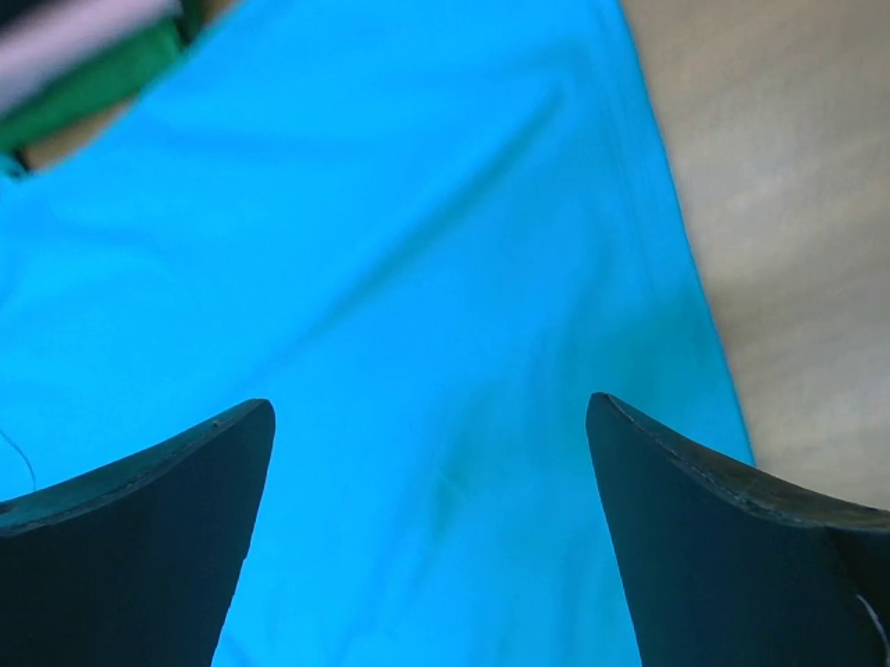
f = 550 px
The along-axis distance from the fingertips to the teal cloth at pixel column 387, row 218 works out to 0.139 m.
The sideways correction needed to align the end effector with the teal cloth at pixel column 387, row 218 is 0.024 m left.
